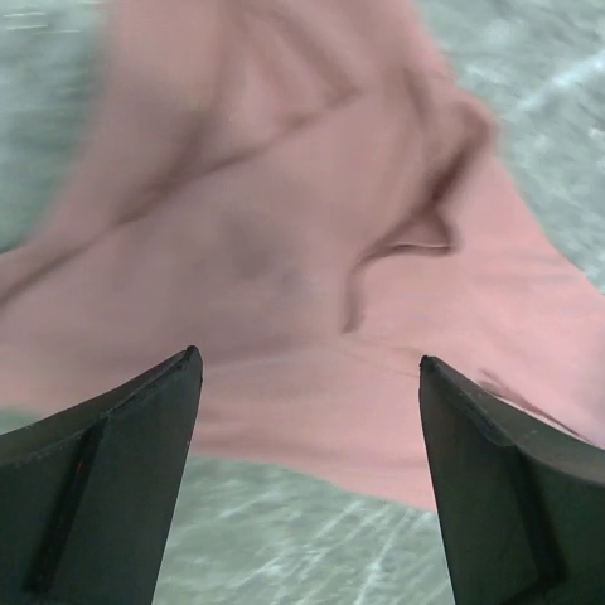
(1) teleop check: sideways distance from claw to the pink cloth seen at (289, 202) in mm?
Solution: Measured sideways from the fingers, the position of the pink cloth seen at (289, 202) is 14 mm to the left.
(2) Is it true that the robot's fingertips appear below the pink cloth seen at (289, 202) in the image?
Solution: Yes.
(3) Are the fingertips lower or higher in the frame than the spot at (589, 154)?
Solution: In the frame, the fingertips appear lower than the spot at (589, 154).
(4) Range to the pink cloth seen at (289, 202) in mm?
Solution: The depth of the pink cloth seen at (289, 202) is 229 mm.
